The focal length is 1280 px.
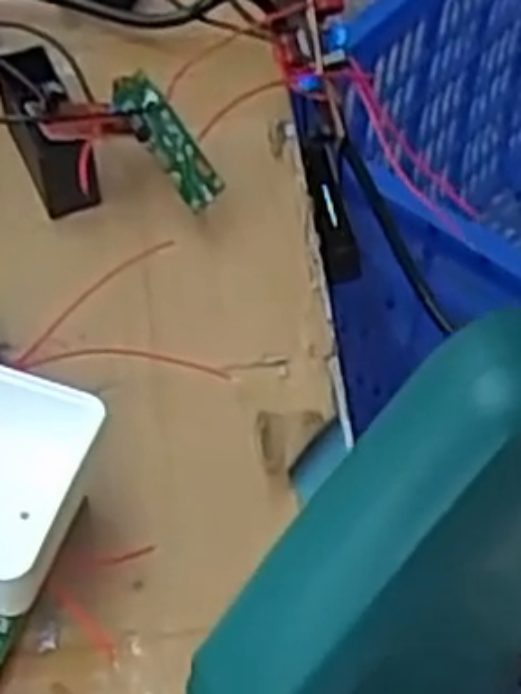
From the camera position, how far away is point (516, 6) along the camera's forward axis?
4.034ft

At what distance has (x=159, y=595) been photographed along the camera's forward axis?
13.14 inches

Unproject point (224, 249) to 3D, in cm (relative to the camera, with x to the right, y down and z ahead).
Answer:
(-1.1, -3.0, 40.2)

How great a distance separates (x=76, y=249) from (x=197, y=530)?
4.21 inches

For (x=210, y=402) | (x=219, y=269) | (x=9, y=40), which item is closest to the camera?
(x=210, y=402)

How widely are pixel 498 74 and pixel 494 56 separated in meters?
0.03

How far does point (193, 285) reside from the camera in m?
0.39

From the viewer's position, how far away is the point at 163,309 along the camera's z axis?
15.06 inches

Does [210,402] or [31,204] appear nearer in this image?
[210,402]

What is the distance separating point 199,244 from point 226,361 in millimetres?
44

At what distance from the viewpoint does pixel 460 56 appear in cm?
120.6

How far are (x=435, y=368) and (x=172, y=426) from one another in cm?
16.5

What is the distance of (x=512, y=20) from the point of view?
4.083 feet

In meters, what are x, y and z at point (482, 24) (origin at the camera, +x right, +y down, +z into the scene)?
(0.203, -0.294, 1.189)

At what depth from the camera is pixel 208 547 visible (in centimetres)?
34.1

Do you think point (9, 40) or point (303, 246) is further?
point (9, 40)

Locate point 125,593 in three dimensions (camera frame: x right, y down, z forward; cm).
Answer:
(-3.6, 6.5, 33.4)

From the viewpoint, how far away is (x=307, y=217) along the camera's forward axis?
410 millimetres

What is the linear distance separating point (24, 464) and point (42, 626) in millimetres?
43

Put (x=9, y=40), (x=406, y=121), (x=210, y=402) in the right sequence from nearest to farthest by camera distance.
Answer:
1. (x=210, y=402)
2. (x=9, y=40)
3. (x=406, y=121)

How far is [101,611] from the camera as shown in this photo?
0.33 m

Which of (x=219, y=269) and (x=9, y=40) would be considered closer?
(x=219, y=269)

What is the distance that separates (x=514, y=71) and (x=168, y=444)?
105.3 cm
